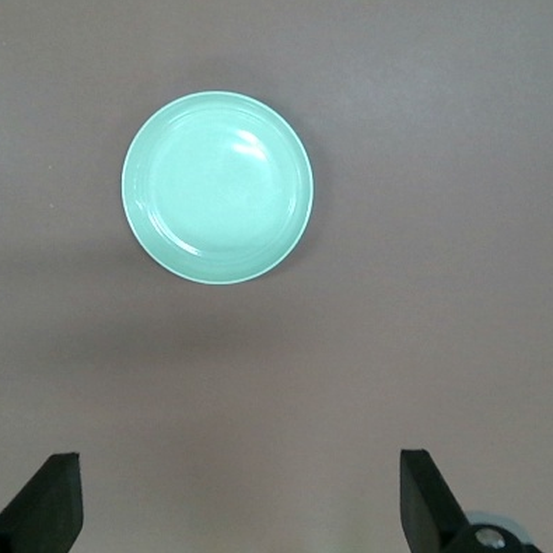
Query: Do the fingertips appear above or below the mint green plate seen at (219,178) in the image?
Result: Below.
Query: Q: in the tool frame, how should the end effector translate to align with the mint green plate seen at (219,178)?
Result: Left: 4.6 centimeters / up: 10.2 centimeters.
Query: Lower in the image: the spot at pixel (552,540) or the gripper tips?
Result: The spot at pixel (552,540).
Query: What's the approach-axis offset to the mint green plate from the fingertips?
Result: 42.8 centimeters.
